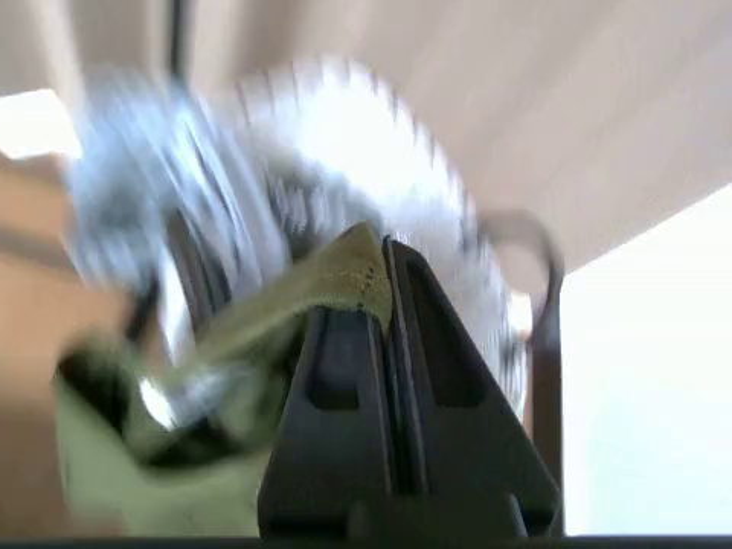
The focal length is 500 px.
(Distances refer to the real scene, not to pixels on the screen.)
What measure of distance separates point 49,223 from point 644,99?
90.6 cm

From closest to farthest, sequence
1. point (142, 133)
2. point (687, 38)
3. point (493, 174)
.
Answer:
point (142, 133), point (687, 38), point (493, 174)

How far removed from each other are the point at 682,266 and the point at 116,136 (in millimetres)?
827

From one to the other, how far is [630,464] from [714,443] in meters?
0.132

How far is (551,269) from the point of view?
1029 millimetres

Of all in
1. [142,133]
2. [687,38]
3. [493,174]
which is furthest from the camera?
[493,174]

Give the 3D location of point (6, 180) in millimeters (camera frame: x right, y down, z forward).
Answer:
(-564, -147, 739)

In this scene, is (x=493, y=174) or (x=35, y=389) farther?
(x=493, y=174)

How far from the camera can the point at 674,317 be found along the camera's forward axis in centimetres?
79.0

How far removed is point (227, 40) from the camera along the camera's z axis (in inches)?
27.86

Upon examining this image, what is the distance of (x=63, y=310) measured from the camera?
699 millimetres

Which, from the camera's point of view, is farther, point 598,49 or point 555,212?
point 555,212

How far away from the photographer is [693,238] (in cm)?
80.0

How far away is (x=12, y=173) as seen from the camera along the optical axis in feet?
2.454

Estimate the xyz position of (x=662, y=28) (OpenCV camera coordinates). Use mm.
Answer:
(364, -303, 623)

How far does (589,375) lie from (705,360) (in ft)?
0.656

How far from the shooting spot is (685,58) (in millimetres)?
659

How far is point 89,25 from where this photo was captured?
70.1cm

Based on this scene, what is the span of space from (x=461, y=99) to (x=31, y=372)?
2.410 ft

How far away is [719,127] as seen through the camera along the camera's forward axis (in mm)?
733

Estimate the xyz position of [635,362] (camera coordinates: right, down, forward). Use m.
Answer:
(0.441, 0.145, 0.831)

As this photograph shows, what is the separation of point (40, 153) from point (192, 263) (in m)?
0.616
